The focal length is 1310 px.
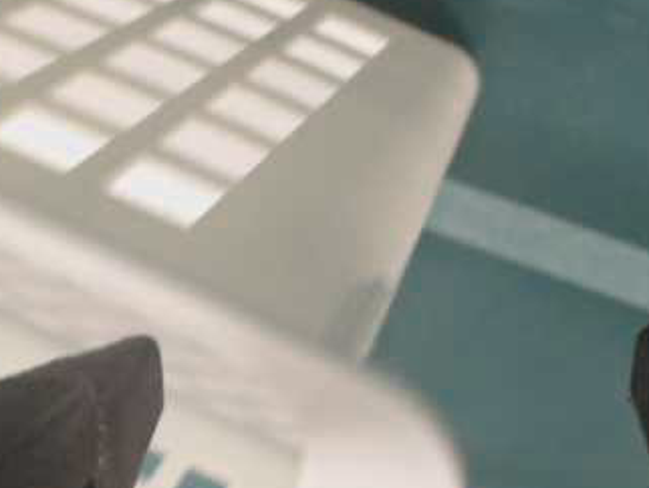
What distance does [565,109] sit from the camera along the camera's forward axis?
9.45 inches

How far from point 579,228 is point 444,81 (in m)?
0.044

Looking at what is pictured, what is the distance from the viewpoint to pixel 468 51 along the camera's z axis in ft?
0.792

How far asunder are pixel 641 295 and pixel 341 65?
7.9 centimetres

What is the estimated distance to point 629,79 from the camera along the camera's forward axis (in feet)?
0.766

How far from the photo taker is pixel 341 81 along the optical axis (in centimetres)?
21.1

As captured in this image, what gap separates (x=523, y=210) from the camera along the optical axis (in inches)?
9.93

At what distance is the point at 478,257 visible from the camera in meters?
0.260

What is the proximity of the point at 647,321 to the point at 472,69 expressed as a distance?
61 mm

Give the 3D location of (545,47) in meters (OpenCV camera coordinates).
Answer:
(0.039, -0.035, 0.236)

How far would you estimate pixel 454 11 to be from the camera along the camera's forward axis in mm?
239

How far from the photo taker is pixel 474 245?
259mm

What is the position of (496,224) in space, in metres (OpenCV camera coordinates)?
(0.034, -0.004, 0.255)

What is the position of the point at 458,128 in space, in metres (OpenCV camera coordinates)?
(0.023, -0.020, 0.228)

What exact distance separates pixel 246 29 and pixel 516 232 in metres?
0.072

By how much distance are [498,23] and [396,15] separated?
0.063ft

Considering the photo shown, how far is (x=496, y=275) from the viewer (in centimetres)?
26.0
